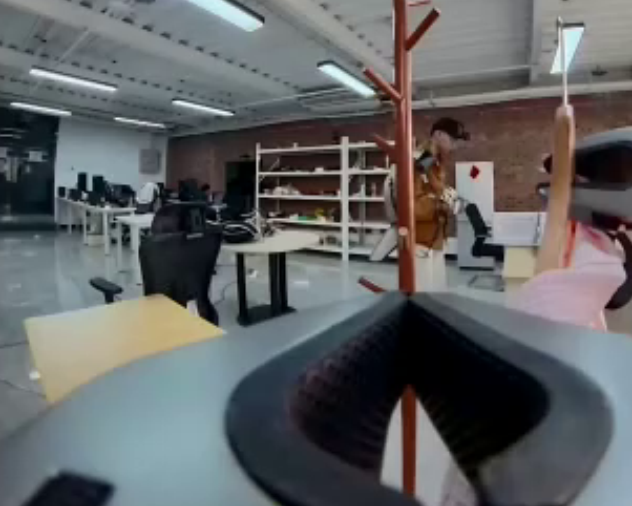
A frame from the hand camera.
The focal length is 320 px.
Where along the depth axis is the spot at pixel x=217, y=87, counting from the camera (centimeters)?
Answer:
Roughly 480 centimetres.
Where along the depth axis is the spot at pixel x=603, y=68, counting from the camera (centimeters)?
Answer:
Roughly 261 centimetres.
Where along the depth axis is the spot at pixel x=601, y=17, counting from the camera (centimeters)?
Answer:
Roughly 167 centimetres.
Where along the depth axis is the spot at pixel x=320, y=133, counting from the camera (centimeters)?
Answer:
Roughly 509 centimetres.
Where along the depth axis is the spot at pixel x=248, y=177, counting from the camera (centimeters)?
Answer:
Roughly 591 centimetres.
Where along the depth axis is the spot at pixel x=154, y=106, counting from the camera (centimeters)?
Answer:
Roughly 507 centimetres.
